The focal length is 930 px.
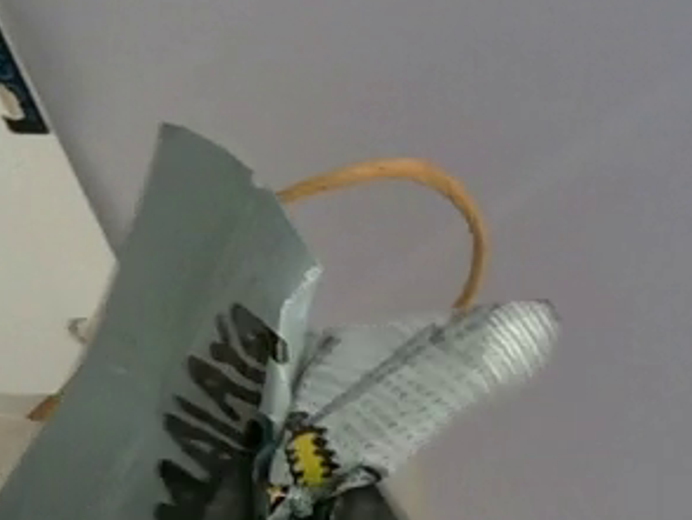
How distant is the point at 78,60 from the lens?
65.5 centimetres

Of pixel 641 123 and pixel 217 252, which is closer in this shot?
pixel 217 252

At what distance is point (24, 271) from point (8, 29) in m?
0.212

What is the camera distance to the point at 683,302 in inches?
17.30

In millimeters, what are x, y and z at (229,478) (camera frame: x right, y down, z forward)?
(-17, 32, 133)

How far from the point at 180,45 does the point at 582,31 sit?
26.3cm

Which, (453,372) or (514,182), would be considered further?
(514,182)

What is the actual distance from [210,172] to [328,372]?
3.7 cm

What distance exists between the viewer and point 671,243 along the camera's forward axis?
44.2 cm

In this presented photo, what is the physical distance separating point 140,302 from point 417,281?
379 mm

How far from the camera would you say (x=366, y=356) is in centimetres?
13.6

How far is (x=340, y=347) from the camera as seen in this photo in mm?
139

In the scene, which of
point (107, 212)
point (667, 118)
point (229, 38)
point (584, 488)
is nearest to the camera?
point (667, 118)

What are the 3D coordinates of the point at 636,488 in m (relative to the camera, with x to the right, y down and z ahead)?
(0.147, 0.115, 0.457)

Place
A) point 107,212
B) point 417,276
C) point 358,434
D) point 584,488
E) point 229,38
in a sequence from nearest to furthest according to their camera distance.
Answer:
point 358,434 < point 584,488 < point 417,276 < point 229,38 < point 107,212

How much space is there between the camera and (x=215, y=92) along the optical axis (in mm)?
591

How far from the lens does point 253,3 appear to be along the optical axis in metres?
0.567

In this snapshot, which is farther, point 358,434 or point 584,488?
point 584,488

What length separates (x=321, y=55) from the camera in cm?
54.4

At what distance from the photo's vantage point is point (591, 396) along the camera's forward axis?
0.467m

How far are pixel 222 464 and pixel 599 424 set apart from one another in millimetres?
366

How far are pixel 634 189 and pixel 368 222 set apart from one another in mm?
153

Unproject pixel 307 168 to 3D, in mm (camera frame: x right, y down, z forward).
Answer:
(-23, -53, 557)
